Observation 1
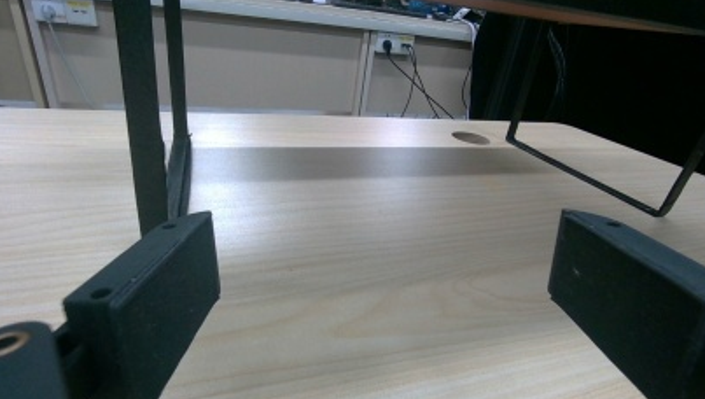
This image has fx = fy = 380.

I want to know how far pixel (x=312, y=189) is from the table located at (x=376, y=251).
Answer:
Approximately 0.098 m
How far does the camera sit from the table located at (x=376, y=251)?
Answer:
Approximately 0.261 m
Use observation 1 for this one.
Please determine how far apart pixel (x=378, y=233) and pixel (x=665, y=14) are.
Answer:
Approximately 0.226 m
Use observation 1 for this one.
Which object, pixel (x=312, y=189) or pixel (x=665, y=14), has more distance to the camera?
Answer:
Pixel (x=312, y=189)
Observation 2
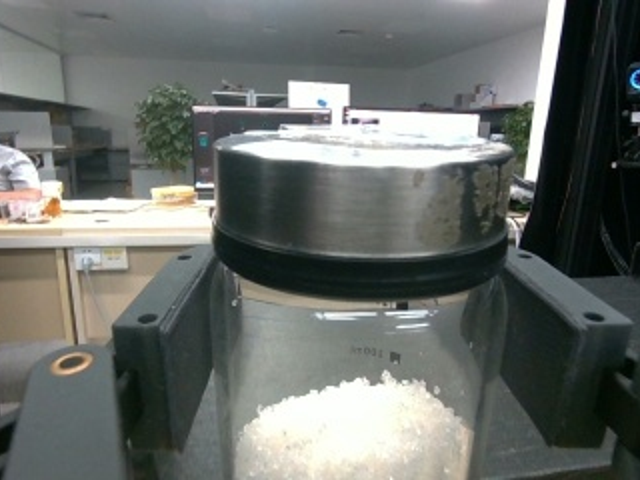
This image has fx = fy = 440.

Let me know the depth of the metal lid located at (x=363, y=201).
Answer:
Approximately 0.063 m
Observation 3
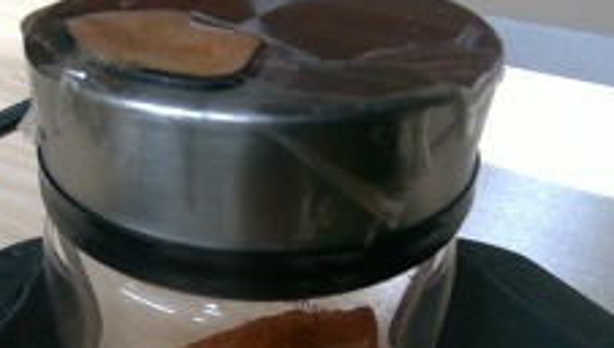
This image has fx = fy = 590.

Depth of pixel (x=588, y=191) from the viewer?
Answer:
Approximately 0.353 m
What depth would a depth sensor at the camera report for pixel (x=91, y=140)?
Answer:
Approximately 0.060 m
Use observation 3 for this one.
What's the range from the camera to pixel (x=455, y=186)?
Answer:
Approximately 0.072 m
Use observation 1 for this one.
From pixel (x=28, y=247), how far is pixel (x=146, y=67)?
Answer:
Approximately 0.154 m
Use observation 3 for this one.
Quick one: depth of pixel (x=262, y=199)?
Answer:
Approximately 0.060 m
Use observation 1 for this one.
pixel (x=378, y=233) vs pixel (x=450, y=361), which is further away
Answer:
Pixel (x=378, y=233)
